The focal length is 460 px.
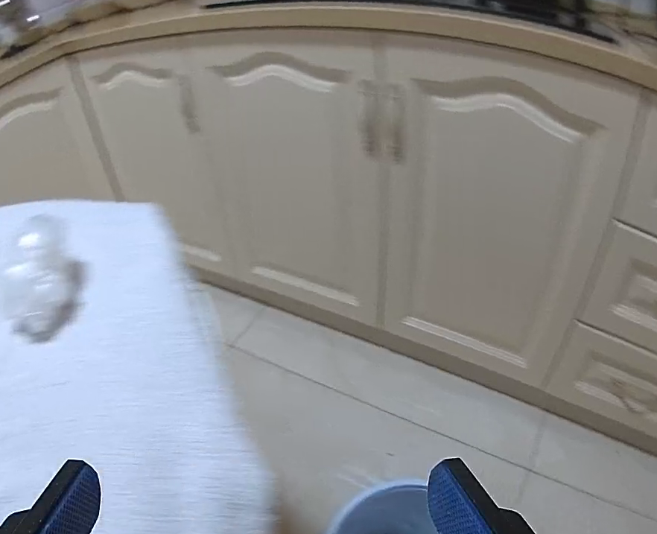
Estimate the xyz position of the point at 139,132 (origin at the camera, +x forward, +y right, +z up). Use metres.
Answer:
(1.010, -0.438, 0.338)

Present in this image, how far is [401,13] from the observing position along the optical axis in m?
0.584

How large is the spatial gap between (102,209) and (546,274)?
692mm

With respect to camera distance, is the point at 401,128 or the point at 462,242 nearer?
the point at 401,128

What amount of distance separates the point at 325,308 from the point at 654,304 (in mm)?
733

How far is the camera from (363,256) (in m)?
0.939

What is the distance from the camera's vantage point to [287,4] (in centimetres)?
68.0

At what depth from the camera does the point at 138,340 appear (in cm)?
22.3

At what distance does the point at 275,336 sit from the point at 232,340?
0.365ft

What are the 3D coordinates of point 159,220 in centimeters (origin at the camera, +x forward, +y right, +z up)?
(29.7, -11.3, 3.4)

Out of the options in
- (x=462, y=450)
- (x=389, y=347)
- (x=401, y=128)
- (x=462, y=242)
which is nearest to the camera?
(x=401, y=128)

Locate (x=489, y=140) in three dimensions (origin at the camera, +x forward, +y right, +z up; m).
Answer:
(0.653, 0.247, 0.196)

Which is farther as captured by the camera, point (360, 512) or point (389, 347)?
point (389, 347)

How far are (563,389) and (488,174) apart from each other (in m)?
0.495

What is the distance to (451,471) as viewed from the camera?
0.320 feet

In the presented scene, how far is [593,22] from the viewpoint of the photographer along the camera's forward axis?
610 mm

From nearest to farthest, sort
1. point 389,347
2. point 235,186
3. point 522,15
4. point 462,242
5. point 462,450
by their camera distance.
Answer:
point 522,15 → point 462,242 → point 462,450 → point 235,186 → point 389,347

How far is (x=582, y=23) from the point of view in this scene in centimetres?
58.2

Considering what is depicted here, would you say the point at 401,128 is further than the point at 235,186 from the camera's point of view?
No

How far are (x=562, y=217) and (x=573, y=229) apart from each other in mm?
27

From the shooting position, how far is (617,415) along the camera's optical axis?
0.813 metres

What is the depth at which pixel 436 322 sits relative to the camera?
947 mm

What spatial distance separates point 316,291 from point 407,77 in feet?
1.871
